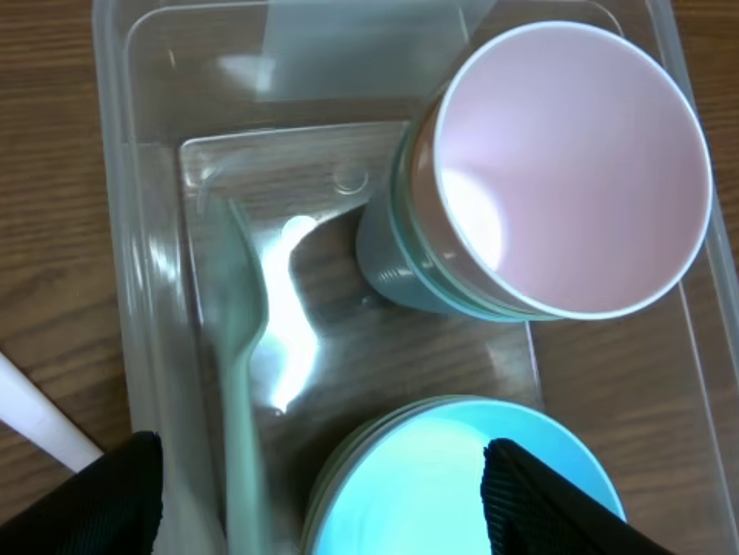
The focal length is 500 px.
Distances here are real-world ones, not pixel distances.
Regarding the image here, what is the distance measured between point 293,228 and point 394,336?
71 mm

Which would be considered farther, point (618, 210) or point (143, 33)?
point (143, 33)

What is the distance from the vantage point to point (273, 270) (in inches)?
9.06

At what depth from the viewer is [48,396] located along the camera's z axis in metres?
0.198

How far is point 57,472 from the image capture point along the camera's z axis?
0.639ft

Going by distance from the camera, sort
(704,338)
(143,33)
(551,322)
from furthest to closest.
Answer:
1. (704,338)
2. (551,322)
3. (143,33)

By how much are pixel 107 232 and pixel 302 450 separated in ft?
0.430

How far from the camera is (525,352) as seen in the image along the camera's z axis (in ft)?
0.853

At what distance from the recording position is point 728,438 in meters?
0.287

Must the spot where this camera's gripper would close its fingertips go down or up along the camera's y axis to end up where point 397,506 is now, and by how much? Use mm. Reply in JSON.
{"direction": "down", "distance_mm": 44}

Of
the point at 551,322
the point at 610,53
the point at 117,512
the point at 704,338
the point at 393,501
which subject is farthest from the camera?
the point at 704,338

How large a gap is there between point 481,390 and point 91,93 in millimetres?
231

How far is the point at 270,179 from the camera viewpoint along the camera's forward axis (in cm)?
23.5

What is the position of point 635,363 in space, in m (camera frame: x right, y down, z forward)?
(0.141, 0.046, 0.277)

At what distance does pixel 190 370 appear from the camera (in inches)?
8.41

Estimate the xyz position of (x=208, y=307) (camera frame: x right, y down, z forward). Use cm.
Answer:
(-7.2, 1.4, 22.0)

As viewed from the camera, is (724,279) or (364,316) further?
(724,279)

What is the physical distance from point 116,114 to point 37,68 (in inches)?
1.66

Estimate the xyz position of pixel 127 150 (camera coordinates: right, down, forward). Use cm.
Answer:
(-10.9, -5.7, 21.5)

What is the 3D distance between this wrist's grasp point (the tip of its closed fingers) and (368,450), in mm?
76

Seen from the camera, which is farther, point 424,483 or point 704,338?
point 704,338

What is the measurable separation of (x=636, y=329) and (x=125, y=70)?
0.287 meters

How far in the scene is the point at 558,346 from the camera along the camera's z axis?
0.266 meters

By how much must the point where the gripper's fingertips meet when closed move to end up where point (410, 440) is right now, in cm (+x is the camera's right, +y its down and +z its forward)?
(2.3, 2.2, 8.1)

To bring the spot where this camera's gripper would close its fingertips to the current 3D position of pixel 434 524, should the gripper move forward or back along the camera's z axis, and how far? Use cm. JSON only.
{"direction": "forward", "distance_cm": 8.3}

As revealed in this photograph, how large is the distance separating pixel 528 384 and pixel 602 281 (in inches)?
4.70

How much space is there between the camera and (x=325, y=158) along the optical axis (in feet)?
0.798
